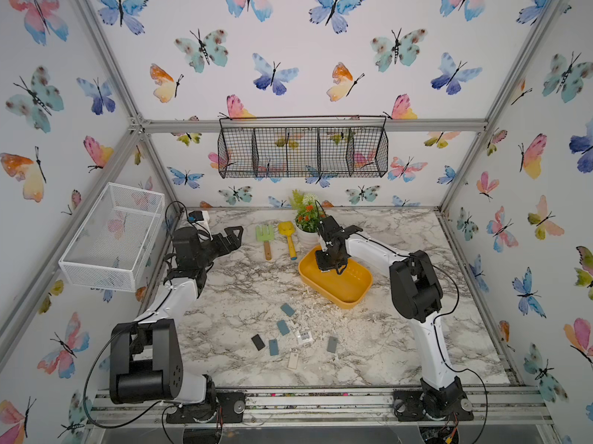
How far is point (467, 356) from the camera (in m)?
0.842
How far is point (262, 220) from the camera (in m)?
1.199
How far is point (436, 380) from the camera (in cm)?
64.4
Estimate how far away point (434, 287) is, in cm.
60.6
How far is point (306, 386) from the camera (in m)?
0.801
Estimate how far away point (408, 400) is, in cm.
75.7
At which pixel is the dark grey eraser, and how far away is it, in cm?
(257, 342), 86.8 cm
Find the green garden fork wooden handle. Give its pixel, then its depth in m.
(265, 234), 1.146 m
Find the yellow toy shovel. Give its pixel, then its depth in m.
(287, 228), 1.136 m
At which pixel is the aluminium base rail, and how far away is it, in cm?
(355, 406), 76.7 cm
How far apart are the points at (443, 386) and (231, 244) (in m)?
0.636
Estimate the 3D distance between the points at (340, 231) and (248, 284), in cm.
41.2
